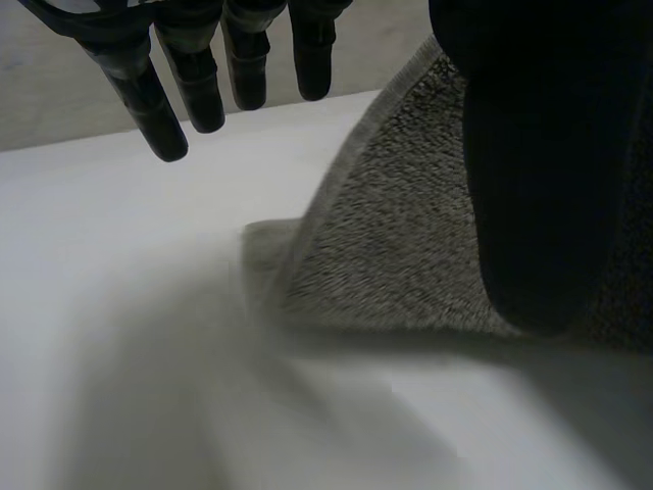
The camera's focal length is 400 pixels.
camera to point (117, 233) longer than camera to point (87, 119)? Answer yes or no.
no

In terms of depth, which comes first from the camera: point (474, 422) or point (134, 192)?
point (474, 422)

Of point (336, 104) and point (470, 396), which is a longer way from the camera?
point (336, 104)

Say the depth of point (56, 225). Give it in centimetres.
37.4 cm

